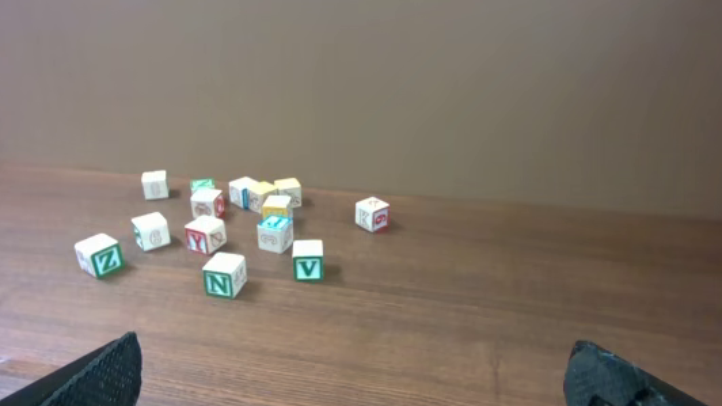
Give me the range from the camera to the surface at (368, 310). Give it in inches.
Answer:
15.9 inches.
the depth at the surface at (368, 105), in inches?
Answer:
23.4 inches.
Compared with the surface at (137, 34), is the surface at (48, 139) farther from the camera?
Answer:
Yes.
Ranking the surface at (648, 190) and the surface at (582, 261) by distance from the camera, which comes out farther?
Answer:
The surface at (648, 190).
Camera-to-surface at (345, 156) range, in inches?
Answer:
24.9 inches.
